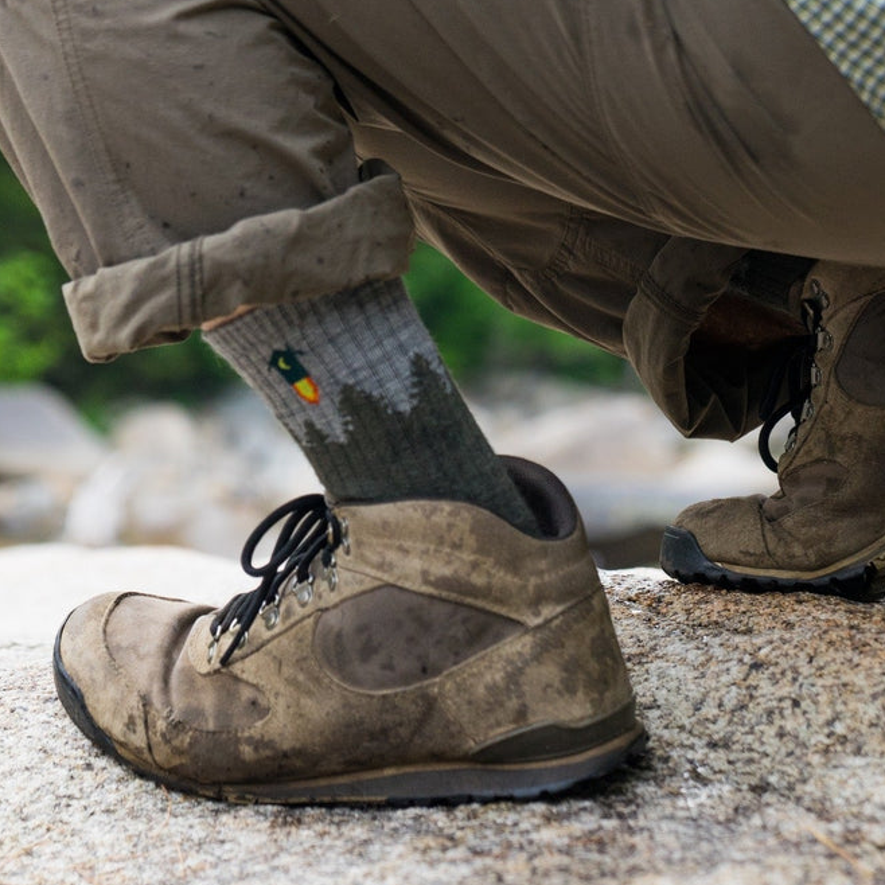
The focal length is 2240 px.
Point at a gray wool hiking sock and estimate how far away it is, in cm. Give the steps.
Pixel: (369, 400)
Opposite edges: (248, 312), (538, 530)
Apparent size = sqrt((538 - 248)^2 + (530 - 312)^2) = 363 px
Physical size ≈ 19.1 cm
Depth = focal length * physical size / apparent size = 2240 * 19.1 / 363 = 117.9 cm
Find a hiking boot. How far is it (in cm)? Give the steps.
Pixel: (369, 659)
Opposite edges: (55, 686), (613, 638)
Apparent size = sqrt((613 - 55)^2 + (686 - 638)^2) = 560 px
Physical size ≈ 29.9 cm
Depth = focal length * physical size / apparent size = 2240 * 29.9 / 560 = 119.6 cm
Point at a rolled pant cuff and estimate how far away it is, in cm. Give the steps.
Pixel: (245, 271)
Opposite edges: (73, 323), (410, 215)
Apparent size = sqrt((410 - 73)^2 + (323 - 215)^2) = 354 px
Physical size ≈ 18.0 cm
Depth = focal length * physical size / apparent size = 2240 * 18.0 / 354 = 113.9 cm
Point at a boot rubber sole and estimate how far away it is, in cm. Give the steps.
Pixel: (392, 780)
Opposite edges: (82, 732), (635, 755)
Apparent size = sqrt((635 - 82)^2 + (755 - 732)^2) = 553 px
Physical size ≈ 29.6 cm
Depth = focal length * physical size / apparent size = 2240 * 29.6 / 553 = 119.9 cm
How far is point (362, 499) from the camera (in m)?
1.200
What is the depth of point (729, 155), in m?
1.144
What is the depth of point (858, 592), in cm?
138.9
